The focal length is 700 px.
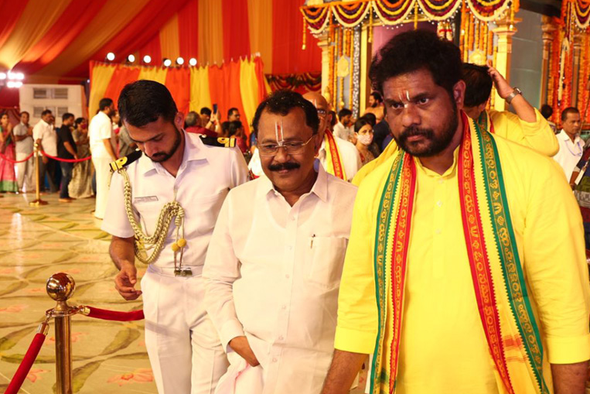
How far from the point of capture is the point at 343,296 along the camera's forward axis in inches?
73.5

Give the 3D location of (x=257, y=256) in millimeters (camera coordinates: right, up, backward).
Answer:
(-118, -190, -2229)

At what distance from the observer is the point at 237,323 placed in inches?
88.7

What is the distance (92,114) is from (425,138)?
15713 millimetres

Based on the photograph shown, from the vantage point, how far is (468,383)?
5.47ft

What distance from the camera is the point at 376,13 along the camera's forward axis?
1167 cm

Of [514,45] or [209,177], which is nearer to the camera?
[209,177]

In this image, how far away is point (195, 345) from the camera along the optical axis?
109 inches

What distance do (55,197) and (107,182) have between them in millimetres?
3788

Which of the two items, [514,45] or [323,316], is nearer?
[323,316]

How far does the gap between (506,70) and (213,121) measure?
210 inches

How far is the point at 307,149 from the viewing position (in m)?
2.21

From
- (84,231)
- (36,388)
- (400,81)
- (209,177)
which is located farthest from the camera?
(84,231)

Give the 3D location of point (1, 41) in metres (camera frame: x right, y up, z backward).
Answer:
(-7.66, 4.05, -18.36)

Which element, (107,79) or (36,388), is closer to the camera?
(36,388)

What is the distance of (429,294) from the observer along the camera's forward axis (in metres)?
1.71

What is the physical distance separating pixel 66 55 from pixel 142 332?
16.6 meters

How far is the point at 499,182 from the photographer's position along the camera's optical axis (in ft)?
5.39

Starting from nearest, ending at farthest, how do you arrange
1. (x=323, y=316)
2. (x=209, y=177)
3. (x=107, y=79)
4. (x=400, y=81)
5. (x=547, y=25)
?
1. (x=400, y=81)
2. (x=323, y=316)
3. (x=209, y=177)
4. (x=547, y=25)
5. (x=107, y=79)

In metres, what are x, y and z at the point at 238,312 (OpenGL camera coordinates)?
(-0.18, -0.38, -2.28)

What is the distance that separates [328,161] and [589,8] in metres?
9.05

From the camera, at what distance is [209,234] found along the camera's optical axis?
282 cm

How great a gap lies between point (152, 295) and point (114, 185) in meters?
0.50
